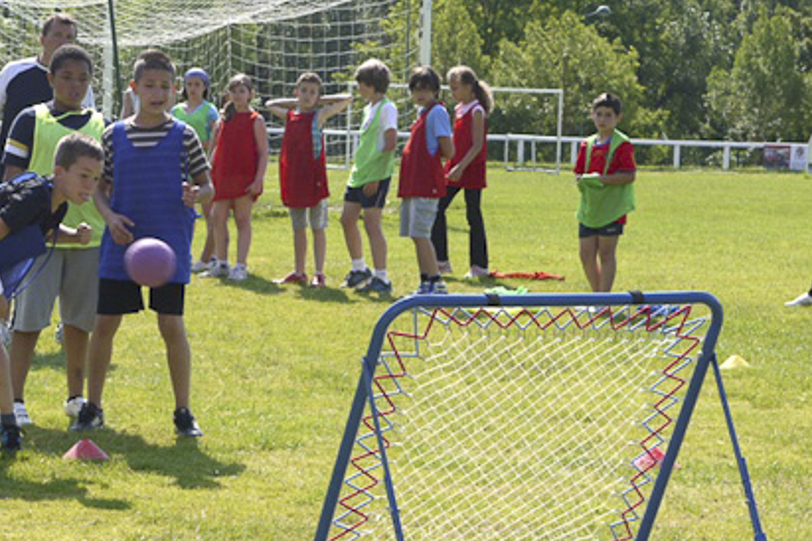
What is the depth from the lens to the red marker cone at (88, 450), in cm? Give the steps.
Opposite edges: (63, 455), (108, 457)
True span parallel to the image plane ≈ 22.0 cm
Apparent span = √((108 − 63)² + (457 − 455)²) = 45 px
Focal length ≈ 1510 px
Distance = focal length × true span / apparent span = 1510 × 22.0 / 45 = 738.2 cm
